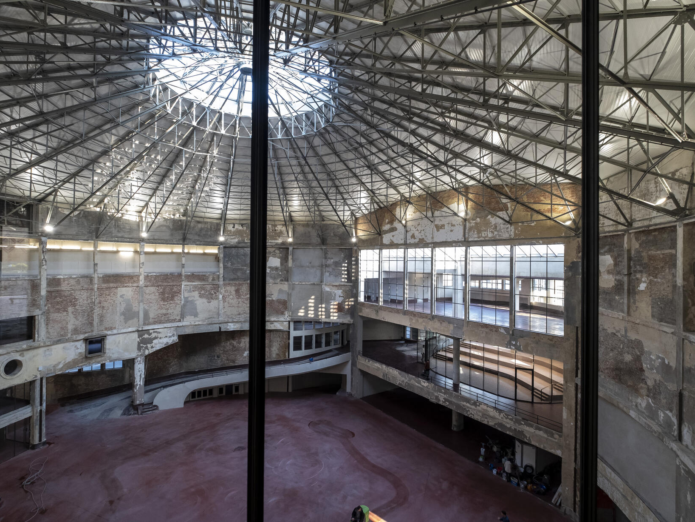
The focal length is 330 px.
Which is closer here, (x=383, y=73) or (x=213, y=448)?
(x=383, y=73)

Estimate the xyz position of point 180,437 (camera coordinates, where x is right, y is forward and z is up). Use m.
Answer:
(-9.95, 19.32, -10.49)

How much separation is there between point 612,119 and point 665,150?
2.13 meters

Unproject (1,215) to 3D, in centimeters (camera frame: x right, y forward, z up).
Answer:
(-1830, 1691, 238)

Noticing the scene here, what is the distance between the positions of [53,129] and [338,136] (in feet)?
47.2

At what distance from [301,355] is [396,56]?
24728 mm

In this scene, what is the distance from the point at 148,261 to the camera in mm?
24998

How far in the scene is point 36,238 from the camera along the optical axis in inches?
740

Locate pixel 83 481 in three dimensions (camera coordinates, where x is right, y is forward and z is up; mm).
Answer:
(-12387, 15122, -10328)

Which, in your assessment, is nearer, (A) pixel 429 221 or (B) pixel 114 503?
(B) pixel 114 503

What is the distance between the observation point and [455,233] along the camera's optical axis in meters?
20.8

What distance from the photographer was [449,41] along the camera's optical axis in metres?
11.2

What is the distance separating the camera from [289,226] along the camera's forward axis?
30.3 m

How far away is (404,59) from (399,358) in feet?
70.2

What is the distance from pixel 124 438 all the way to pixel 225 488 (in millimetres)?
8162

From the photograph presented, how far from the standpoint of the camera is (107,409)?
73.6 feet

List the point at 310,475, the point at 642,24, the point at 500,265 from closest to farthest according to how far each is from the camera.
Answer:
the point at 642,24 < the point at 310,475 < the point at 500,265

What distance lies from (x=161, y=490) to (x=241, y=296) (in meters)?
15.9

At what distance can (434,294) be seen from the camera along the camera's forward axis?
72.1 ft

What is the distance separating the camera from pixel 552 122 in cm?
1036

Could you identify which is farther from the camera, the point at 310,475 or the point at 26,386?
the point at 26,386

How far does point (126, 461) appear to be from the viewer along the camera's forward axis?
659 inches

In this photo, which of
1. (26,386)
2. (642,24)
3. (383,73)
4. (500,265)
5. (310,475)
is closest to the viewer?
(642,24)
